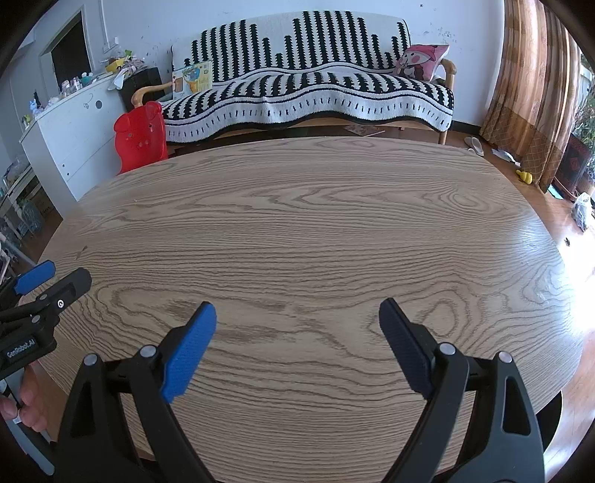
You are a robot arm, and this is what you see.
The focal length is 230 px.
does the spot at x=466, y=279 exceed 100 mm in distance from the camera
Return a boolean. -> true
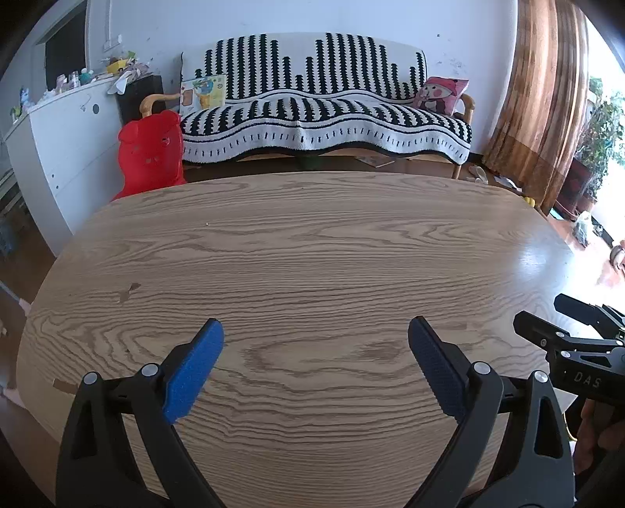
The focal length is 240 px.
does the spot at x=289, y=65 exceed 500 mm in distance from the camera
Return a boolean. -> true
